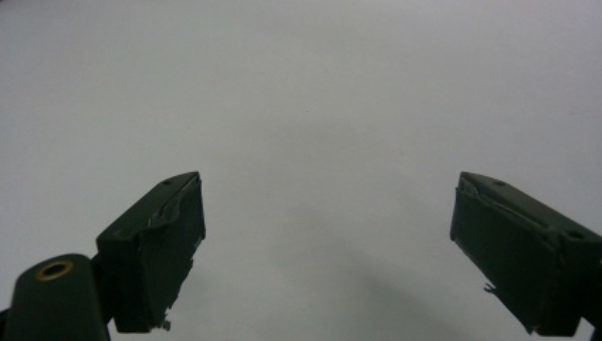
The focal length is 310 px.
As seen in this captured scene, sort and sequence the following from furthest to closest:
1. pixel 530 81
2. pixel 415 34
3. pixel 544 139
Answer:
1. pixel 415 34
2. pixel 530 81
3. pixel 544 139

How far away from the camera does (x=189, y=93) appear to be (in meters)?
0.184

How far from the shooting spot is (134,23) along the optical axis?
0.223m

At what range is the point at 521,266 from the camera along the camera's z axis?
0.067 metres

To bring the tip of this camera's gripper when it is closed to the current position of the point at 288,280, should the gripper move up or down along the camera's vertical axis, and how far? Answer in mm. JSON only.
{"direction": "down", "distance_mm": 38}

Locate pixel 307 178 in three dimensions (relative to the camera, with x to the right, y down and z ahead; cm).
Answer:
(0.3, 0.4, 15.3)

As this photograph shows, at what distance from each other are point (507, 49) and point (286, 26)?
159 mm

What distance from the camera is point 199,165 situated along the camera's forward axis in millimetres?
156

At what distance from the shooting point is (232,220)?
140 mm

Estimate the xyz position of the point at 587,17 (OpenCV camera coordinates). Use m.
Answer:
(0.226, -0.120, 0.243)

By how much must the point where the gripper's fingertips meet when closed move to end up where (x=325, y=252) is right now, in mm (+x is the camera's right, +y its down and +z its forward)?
(2, 29, 20)

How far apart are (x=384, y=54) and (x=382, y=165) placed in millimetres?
92

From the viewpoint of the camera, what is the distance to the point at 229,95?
18.3 cm

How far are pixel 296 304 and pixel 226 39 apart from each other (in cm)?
17.8

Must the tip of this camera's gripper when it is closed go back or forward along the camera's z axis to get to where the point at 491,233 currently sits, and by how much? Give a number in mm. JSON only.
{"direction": "back", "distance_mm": 38}

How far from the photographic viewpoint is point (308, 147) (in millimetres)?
163

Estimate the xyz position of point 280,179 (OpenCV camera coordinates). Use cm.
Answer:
(-1.0, 0.5, 15.2)

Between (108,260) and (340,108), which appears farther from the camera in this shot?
(340,108)

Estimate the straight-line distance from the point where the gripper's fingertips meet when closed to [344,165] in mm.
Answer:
48

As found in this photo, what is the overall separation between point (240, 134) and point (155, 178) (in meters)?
0.048

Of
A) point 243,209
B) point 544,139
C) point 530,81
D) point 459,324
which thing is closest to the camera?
point 459,324

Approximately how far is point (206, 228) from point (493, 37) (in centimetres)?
23.7

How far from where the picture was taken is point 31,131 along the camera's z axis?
0.166 metres

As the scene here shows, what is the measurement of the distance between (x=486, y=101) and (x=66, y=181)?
235 mm

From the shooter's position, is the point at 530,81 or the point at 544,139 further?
the point at 530,81

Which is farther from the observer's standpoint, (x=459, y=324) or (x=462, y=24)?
(x=462, y=24)

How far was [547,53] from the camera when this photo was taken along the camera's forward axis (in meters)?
0.216
